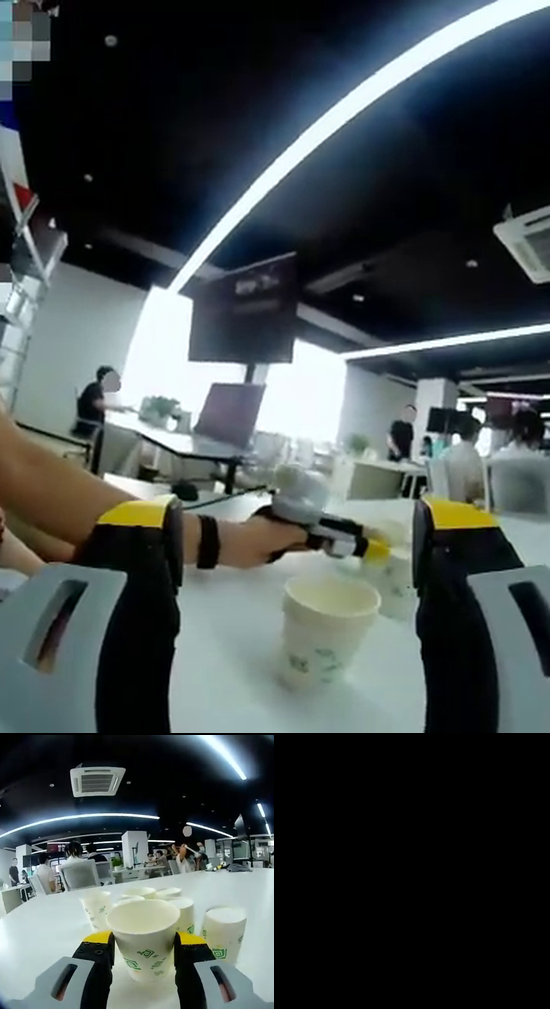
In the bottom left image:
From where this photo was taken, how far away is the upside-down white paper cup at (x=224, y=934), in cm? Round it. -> 8
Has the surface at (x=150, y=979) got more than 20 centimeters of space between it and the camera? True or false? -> false
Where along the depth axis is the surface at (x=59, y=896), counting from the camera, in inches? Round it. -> 26
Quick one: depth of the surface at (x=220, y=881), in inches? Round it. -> 23
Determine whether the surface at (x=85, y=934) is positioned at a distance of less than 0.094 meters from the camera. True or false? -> false
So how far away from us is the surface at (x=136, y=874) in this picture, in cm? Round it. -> 267
